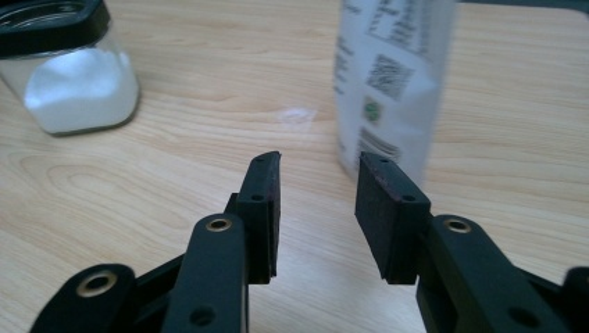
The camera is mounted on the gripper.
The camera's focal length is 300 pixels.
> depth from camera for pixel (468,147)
209 mm
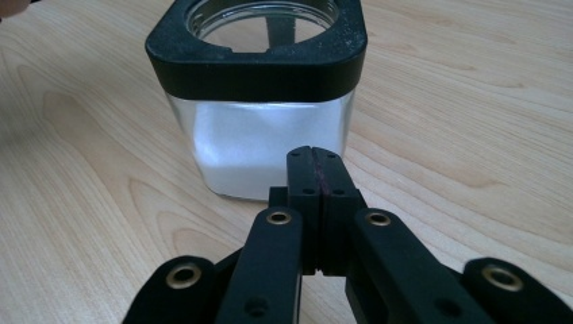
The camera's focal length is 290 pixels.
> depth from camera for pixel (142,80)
224 mm
